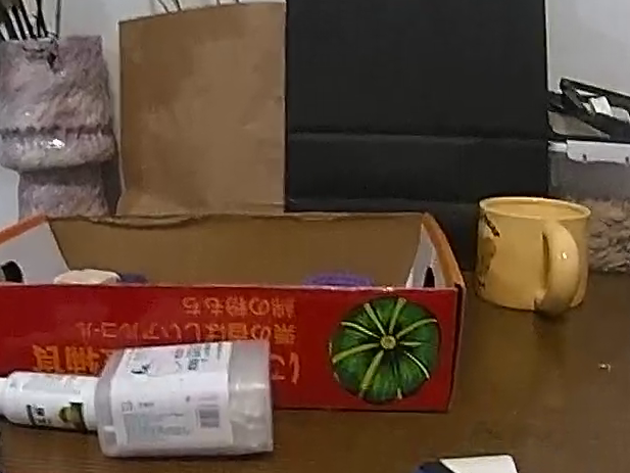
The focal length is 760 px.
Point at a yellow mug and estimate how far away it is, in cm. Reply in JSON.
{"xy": [534, 241], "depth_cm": 53.9}
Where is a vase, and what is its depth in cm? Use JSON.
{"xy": [57, 140], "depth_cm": 79.8}
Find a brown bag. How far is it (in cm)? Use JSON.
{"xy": [199, 75], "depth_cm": 78.3}
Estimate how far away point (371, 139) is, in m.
0.69
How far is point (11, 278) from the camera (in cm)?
57.3
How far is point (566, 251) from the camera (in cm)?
50.1
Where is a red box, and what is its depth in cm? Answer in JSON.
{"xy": [1, 291], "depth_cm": 41.8}
